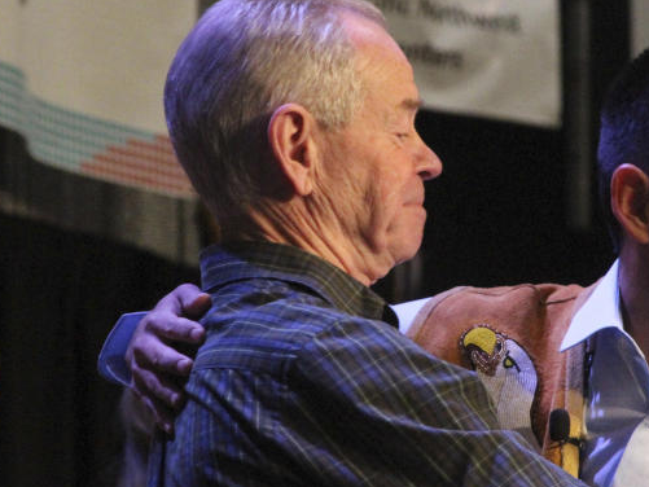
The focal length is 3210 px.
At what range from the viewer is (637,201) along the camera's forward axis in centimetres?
446

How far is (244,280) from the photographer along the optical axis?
355 centimetres

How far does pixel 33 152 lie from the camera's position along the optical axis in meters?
6.95

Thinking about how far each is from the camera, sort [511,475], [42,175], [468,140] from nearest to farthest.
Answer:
[511,475] < [42,175] < [468,140]

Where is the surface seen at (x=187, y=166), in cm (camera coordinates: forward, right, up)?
(373, -16, 9)

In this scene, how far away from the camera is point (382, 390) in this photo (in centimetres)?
319

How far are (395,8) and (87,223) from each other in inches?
48.4

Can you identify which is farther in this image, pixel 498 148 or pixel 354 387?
pixel 498 148

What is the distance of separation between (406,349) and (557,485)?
211 millimetres

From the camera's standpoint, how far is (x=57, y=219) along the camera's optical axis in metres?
7.95

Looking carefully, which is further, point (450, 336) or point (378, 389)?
point (450, 336)

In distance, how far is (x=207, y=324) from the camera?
141 inches

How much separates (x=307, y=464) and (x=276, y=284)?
0.38 m

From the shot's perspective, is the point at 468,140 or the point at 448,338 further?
the point at 468,140

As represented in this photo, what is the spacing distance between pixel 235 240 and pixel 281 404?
46 cm

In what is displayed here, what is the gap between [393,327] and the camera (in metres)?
3.64

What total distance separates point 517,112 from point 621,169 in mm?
4789

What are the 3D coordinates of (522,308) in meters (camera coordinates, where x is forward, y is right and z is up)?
(4.50, 0.28, -0.09)

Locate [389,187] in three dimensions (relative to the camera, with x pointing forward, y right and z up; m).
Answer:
(3.63, 0.07, 0.06)

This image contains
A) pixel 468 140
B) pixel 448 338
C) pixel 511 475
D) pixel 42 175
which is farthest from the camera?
pixel 468 140

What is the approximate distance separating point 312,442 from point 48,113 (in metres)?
4.01

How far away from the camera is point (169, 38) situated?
764 centimetres

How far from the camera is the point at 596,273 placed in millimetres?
10381
